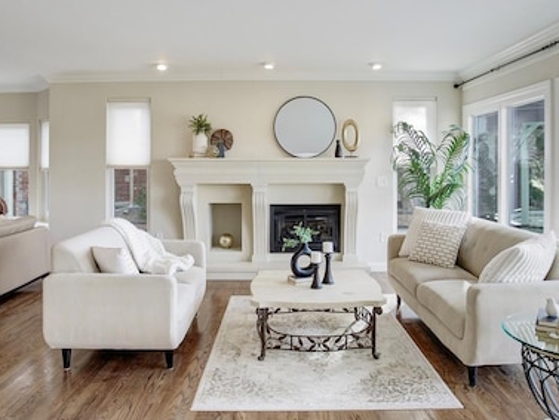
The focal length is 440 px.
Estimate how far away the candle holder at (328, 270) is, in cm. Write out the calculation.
Edge pixels: (328, 252), (328, 285)
True size ≈ 25.8 cm
Apparent size = 285 − 252 = 33 px
Depth = focal length × true size / apparent size = 440 × 25.8 / 33 = 344.0 cm
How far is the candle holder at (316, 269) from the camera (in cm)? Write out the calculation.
Edge pixels: (317, 251), (317, 289)
True size ≈ 29.0 cm
Apparent size = 289 − 251 = 38 px
Depth = focal length × true size / apparent size = 440 × 29.0 / 38 = 335.8 cm
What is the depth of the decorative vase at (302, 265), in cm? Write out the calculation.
Edge pixels: (300, 243), (302, 278)
True size ≈ 28.1 cm
Apparent size = √((302 − 300)² + (278 − 243)²) = 35 px
Depth = focal length × true size / apparent size = 440 × 28.1 / 35 = 353.3 cm
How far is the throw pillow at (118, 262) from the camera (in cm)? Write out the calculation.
Edge pixels: (92, 247), (138, 273)
True size ≈ 36.9 cm
Apparent size = √((138 − 92)² + (273 − 247)²) = 53 px
Depth = focal length × true size / apparent size = 440 × 36.9 / 53 = 306.3 cm
